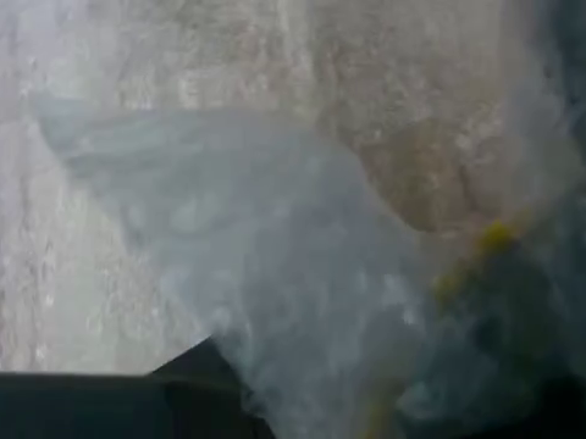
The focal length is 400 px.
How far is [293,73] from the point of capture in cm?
15.6

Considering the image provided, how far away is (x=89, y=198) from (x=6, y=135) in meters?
0.05

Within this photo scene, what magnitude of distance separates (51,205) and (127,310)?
53 mm

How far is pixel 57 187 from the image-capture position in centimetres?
16.9

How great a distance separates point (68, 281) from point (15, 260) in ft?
0.08

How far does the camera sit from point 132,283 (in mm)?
163

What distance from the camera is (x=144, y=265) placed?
16.2cm

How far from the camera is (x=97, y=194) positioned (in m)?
0.17

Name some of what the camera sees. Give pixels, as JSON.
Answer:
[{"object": "mug", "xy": [487, 245]}]

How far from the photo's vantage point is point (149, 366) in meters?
0.16

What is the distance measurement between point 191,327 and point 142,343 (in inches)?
0.85

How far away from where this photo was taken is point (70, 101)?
0.17 meters

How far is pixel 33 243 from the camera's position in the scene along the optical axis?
0.17 metres

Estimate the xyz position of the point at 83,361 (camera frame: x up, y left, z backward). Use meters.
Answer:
(-0.057, 0.083, -0.164)

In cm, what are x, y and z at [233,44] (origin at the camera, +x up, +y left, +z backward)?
(7.0, 2.3, -16.2)
